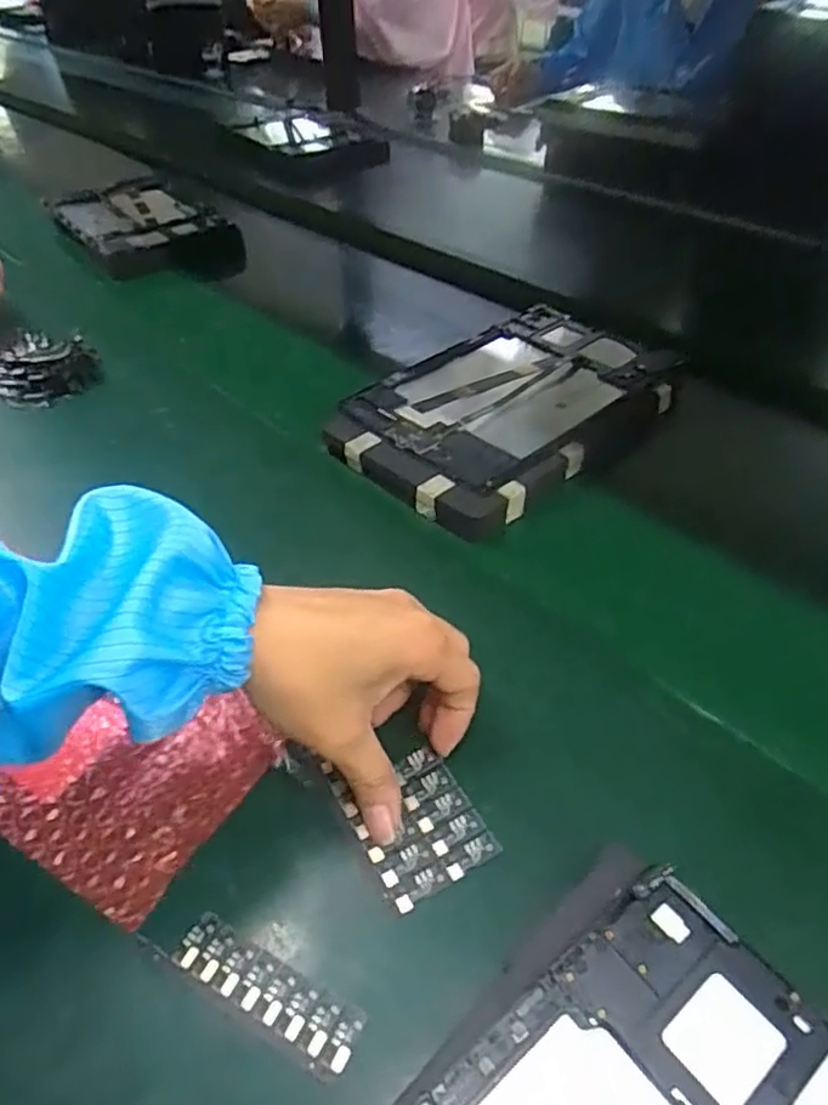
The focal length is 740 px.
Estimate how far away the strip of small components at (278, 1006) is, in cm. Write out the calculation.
Edges: (183, 936), (352, 1056)
Actual span ~ 7.9 cm
Span in the image = sqrt((352 - 183)**2 + (1056 - 936)**2) = 207 px
Depth = focal length * actual span / span in the image = 740 * 7.9 / 207 = 28.2 cm
